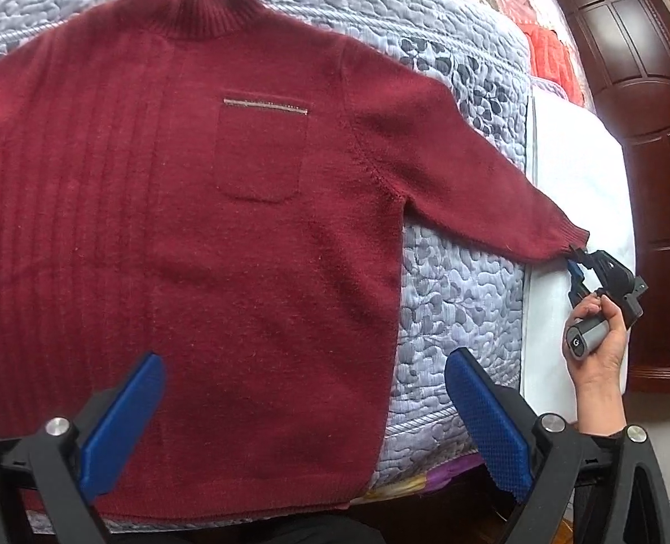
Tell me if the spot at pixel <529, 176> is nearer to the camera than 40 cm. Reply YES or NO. NO
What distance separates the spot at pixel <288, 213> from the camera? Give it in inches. 12.7 in
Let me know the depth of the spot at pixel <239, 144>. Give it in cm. 30.3 cm
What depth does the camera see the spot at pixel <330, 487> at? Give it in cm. 35.6 cm
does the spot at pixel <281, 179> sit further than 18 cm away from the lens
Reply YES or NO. YES
